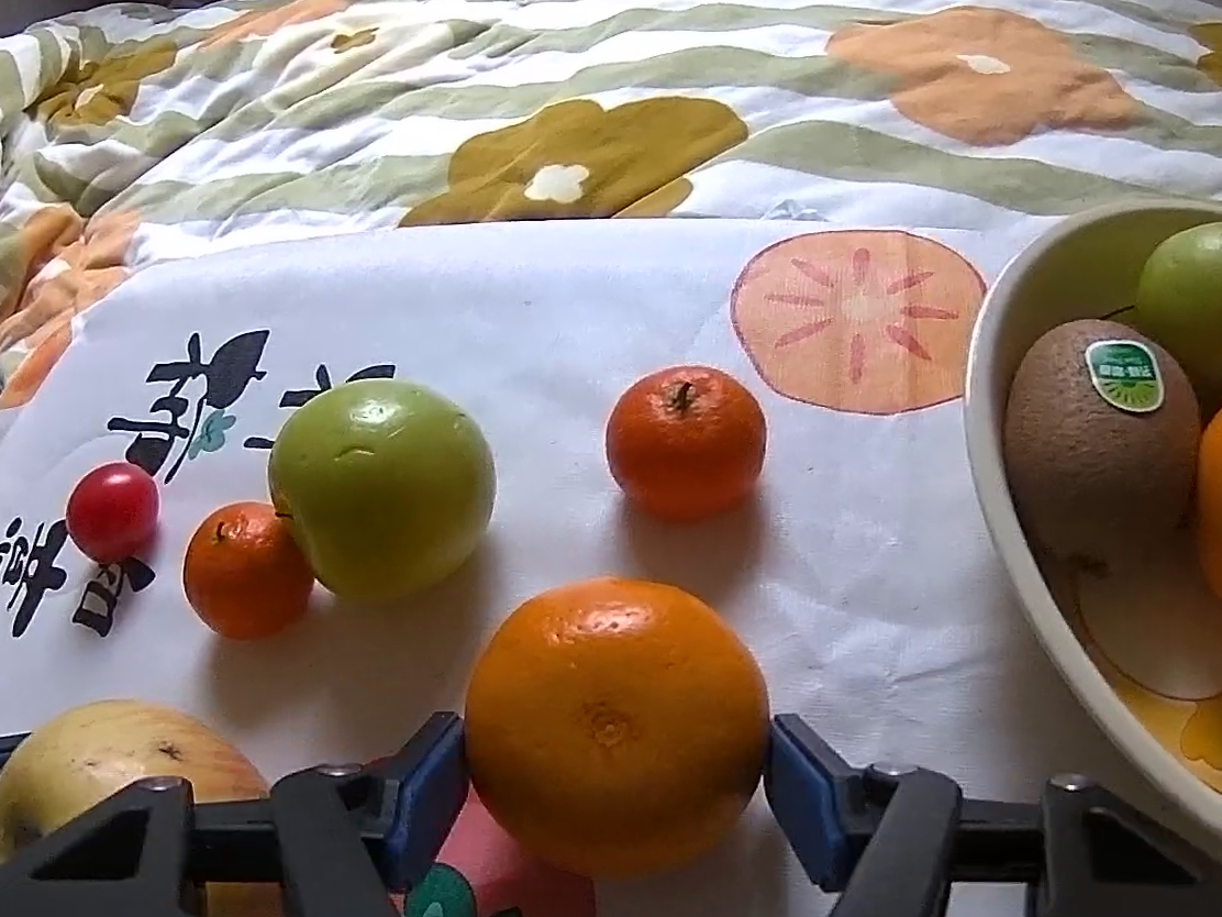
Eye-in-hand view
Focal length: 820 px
<question>If a cover slid in from the right edge of the image, would the large orange seen at x=617, y=725 be hidden after or before the kiwi?</question>
<answer>after</answer>
<question>Working rightmost-first in the camera view, which should be grasped before the other, the large orange seen at x=617, y=725 or the green apple?</question>
<answer>the large orange</answer>
<question>Stretching a string straight from the camera to each, which of the large orange seen at x=617, y=725 or the green apple needs less string?</question>
<answer>the large orange</answer>
<question>Counting pixel rows from the top of the image, which of the kiwi or the large orange seen at x=617, y=725 has the lower row index?</question>
<answer>the kiwi</answer>
<question>Rotate this image 180 degrees: would the green apple then appear lower than the large orange seen at x=617, y=725?</question>
<answer>yes</answer>
<question>If you swept your gaze across the photo from one side edge to the other, which edge, left or right, should you start from to reach the kiwi as late as possible?</question>
<answer>left</answer>
